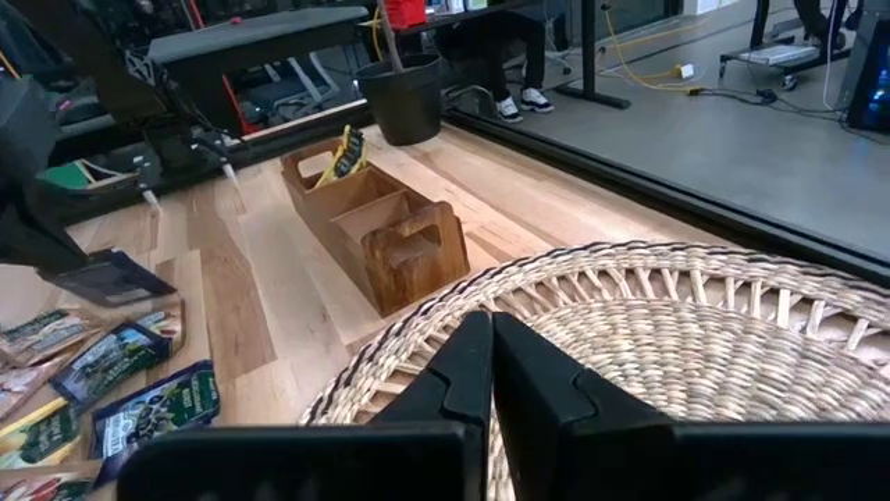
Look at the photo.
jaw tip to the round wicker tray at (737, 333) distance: 0.209 m.
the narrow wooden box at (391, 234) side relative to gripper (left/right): Left.
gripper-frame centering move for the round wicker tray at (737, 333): Right by 0.150 m; down by 0.077 m.
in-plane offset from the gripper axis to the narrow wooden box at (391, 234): Left by 0.053 m; down by 0.041 m.
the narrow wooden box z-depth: 0.304 m.
